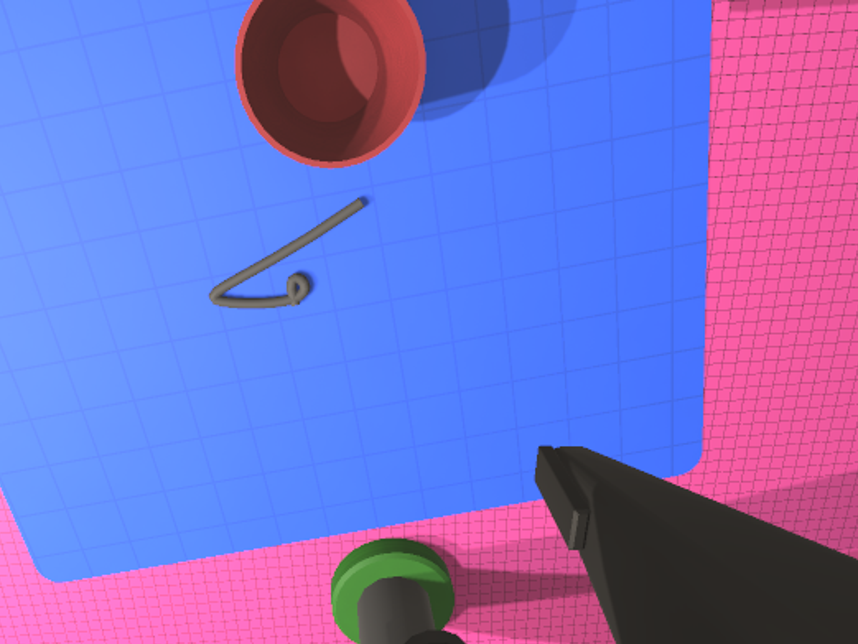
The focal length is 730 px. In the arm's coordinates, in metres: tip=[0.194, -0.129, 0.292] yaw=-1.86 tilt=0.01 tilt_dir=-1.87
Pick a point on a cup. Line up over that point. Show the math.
Cup: at (330, 76)
Where the gripper would land: (302, 176)
Offset right in the picture ~ 0.016 m
Offset up in the picture ~ 0.053 m
Picture right, in the arm's axes = (cos(yaw), sin(yaw)) = (cos(-1.86), sin(-1.86)) = (-0.285, -0.958)
Picture up, in the arm's axes = (-sin(yaw), cos(yaw)) = (0.958, -0.285)
Move = offset right * picture right + offset up * picture up = 0.016 * (-0.285, -0.958) + 0.053 * (0.958, -0.285) = (0.046, -0.030) m
Goal = tip + move = (0.194, -0.129) + (0.046, -0.030) = (0.240, -0.159) m
Distance to move = sqrt(0.046**2 + (-0.030)**2) = 0.055 m
Lined up already (within 0.02 m)? 0.055 >= 0.02, so no
